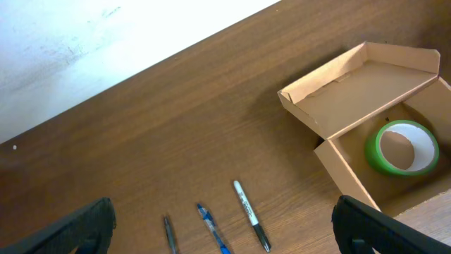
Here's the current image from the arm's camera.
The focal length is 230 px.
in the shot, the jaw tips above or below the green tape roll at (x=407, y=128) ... below
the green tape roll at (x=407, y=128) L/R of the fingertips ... right
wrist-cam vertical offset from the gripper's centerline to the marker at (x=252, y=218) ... down: 264 mm
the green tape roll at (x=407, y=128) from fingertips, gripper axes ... right: 308 mm, down: 98 mm, forward: 275 mm
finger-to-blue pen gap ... 369 mm
